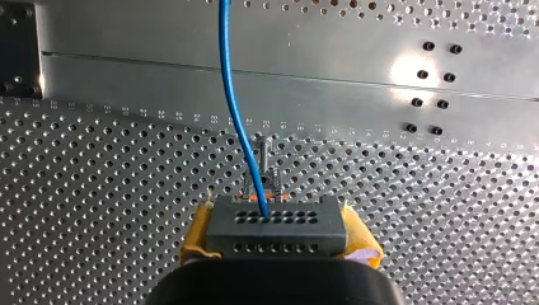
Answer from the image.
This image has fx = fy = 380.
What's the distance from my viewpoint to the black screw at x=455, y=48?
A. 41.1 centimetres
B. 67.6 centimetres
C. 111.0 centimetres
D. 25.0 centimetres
A
